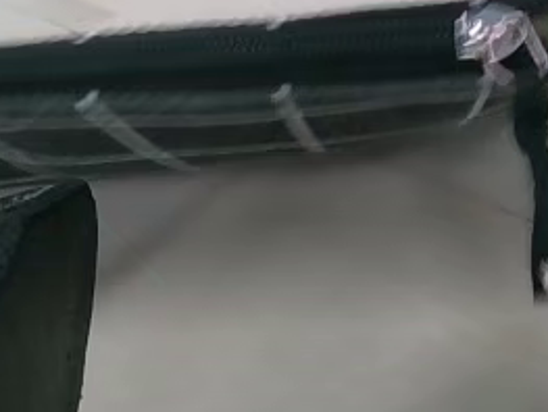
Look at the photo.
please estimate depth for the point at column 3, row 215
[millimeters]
Roughly 80 mm from the viewpoint.

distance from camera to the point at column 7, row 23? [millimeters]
386 mm, roughly.

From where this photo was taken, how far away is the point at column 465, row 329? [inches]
I'd estimate 8.2 in.

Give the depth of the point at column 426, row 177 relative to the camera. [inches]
About 9.8 in.

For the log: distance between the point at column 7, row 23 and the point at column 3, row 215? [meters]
About 0.334 m apart.

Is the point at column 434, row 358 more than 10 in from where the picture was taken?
No.

